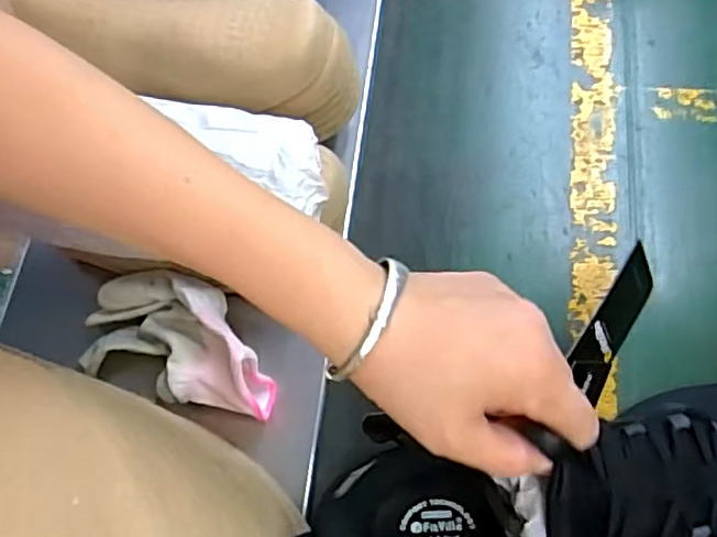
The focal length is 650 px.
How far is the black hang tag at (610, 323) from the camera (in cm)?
39.0
